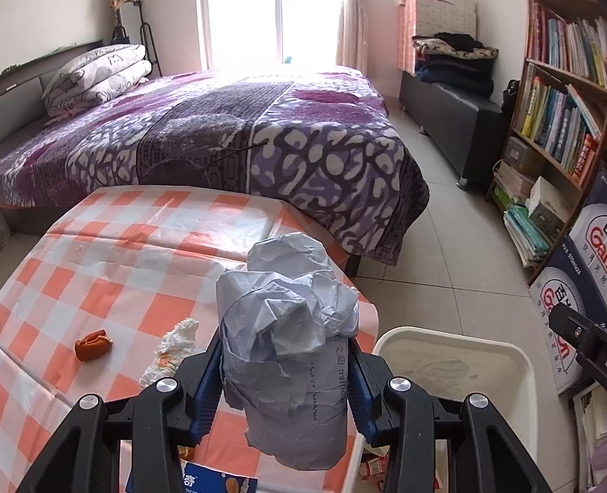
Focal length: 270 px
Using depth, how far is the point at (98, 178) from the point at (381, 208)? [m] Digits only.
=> 0.65
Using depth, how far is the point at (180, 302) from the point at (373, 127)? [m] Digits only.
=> 0.45
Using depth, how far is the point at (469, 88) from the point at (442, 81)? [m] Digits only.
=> 0.18
